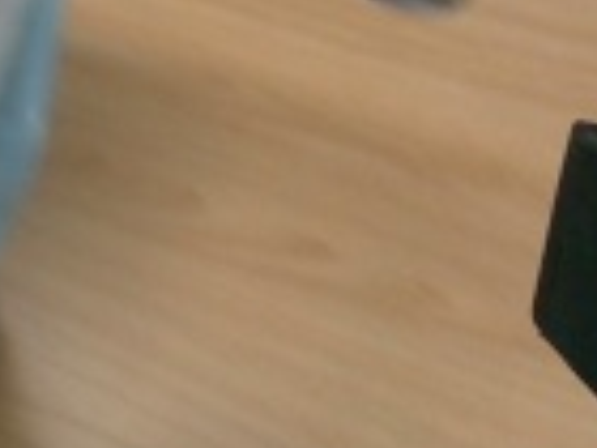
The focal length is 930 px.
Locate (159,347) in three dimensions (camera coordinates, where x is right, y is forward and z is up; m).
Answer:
(-0.044, 0.299, -0.040)

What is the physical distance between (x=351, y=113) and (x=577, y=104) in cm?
8.6

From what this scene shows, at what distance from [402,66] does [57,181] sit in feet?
0.50

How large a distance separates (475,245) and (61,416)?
151mm

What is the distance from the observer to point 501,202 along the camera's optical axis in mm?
353

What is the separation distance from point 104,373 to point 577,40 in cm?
24.8

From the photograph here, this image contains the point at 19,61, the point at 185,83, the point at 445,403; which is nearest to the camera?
the point at 19,61

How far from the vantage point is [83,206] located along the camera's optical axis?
1.094 ft

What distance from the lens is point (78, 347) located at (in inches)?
11.64

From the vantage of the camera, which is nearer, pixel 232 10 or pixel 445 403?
pixel 445 403

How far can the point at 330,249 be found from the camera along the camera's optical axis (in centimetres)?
33.2

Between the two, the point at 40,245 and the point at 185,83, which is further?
the point at 185,83

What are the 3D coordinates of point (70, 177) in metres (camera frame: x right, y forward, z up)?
(-0.085, 0.342, 0.017)

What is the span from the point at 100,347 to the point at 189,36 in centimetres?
16.1

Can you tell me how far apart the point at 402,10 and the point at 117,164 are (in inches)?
6.05

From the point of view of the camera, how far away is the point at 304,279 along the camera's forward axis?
1.060 feet

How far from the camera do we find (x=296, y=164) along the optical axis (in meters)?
0.36

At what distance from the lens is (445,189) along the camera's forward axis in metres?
0.35

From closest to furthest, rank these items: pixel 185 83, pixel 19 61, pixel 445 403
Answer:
1. pixel 19 61
2. pixel 445 403
3. pixel 185 83

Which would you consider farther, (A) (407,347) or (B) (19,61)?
(A) (407,347)

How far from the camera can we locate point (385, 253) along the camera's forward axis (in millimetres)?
333

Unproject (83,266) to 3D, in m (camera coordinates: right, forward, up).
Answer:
(-0.074, 0.316, -0.015)

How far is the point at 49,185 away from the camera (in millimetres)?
339
